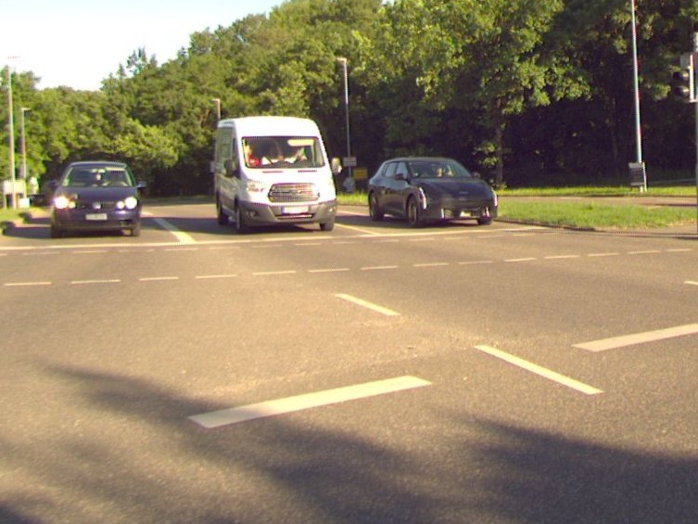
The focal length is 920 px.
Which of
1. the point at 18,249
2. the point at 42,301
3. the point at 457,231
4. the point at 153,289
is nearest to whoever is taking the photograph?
the point at 42,301

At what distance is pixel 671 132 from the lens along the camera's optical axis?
42.6 metres

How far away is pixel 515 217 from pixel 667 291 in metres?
11.4

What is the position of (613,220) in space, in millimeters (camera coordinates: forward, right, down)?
(17983, 5304, -770)

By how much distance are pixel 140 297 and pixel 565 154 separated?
4271 centimetres

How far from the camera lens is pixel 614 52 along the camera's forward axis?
142 ft

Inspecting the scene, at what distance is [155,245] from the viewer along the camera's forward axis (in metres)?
15.9

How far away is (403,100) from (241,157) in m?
33.5

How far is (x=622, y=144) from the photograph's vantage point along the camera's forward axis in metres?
49.6

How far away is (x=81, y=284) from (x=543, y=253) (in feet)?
20.0

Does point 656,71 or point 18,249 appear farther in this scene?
point 656,71

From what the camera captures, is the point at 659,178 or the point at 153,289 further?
the point at 659,178

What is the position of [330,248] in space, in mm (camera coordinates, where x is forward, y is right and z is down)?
(14688, -256, -225)

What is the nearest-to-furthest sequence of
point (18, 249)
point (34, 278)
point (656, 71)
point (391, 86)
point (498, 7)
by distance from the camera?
point (34, 278) < point (18, 249) < point (656, 71) < point (498, 7) < point (391, 86)

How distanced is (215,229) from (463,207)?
205 inches

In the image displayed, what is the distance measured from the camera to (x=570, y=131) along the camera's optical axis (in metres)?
54.0

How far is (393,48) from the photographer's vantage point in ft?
170

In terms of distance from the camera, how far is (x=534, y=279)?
10132 millimetres

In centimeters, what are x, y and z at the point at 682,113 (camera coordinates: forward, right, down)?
(4148, 1577, -660)

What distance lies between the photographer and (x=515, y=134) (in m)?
51.3

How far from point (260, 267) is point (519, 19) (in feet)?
108

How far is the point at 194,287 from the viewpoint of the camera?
33.5 feet

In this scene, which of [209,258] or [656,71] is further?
[656,71]
